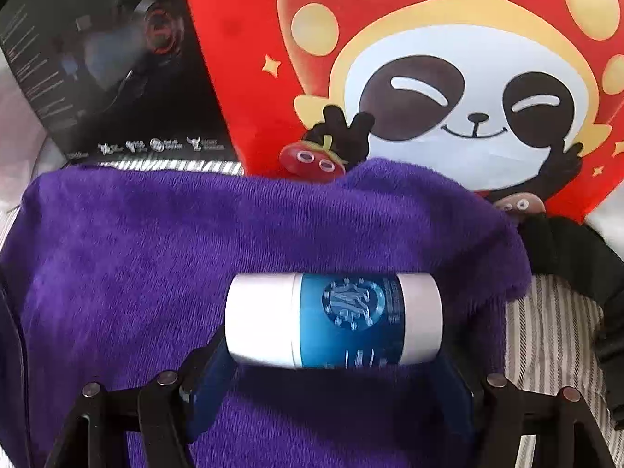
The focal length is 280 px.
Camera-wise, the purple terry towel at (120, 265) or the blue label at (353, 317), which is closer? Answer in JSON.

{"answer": "blue label"}

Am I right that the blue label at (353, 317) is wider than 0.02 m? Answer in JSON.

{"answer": true}

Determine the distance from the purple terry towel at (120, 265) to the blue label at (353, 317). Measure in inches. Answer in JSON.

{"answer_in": 5.6}

